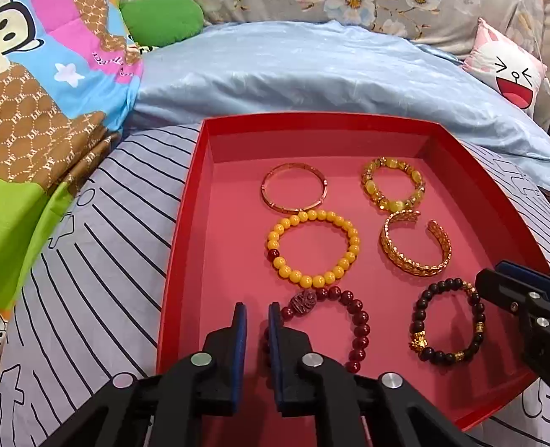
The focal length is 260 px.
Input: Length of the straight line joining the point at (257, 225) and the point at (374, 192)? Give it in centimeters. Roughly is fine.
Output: 10 centimeters.
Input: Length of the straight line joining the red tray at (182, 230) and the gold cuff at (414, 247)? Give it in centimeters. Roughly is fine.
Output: 16 centimeters.
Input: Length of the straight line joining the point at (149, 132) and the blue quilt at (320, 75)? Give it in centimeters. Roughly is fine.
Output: 26 centimeters.
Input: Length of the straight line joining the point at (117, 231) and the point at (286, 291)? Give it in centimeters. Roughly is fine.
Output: 15 centimeters.
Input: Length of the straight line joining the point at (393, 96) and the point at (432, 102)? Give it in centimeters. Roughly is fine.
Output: 8 centimeters.
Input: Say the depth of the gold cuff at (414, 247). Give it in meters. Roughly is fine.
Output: 0.17 meters.
